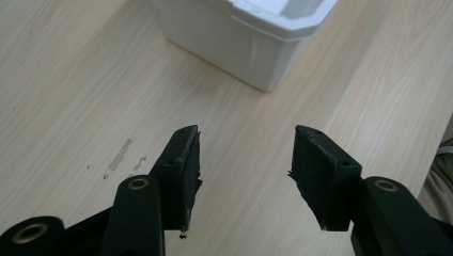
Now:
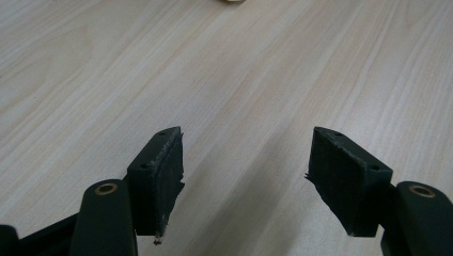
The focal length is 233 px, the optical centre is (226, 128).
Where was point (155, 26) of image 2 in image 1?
[222, 113]
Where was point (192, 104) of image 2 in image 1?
[251, 163]
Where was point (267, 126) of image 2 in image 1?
hidden
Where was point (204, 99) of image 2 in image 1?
[258, 160]
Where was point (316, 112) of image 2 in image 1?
hidden
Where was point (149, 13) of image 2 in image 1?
[216, 104]
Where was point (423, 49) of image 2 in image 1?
[396, 109]
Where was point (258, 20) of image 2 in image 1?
[284, 101]
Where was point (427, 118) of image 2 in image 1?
[394, 159]
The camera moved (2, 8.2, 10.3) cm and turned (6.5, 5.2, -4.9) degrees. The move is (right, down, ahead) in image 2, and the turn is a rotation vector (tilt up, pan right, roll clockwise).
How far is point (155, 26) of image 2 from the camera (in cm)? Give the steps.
In image 1: (222, 113)
Lens distortion: small
With the camera's turn undone = (222, 113) rotated by (-6.5, -5.2, 4.9) degrees = (201, 138)
Shift in y = 138 - 26 = 112 px
Pixels from centre = 138 - 128 = 10 px
Depth = (focal length * move down - pixels from centre * move ahead) / shift = (233 * 8.2 - 10 * 10.3) / 112 = (1910.6 - 103) / 112 = 1807.6 / 112 = 16.1 cm
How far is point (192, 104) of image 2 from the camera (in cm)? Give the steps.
In image 1: (251, 163)
Lens distortion: small
With the camera's turn undone = (251, 163) rotated by (-6.5, -5.2, 4.9) degrees = (226, 192)
Shift in y = 192 - 104 = 88 px
Pixels from centre = 192 - 128 = 64 px
Depth = (focal length * move down - pixels from centre * move ahead) / shift = (233 * 8.2 - 64 * 10.3) / 88 = (1910.6 - 659.2) / 88 = 1251.4 / 88 = 14.2 cm
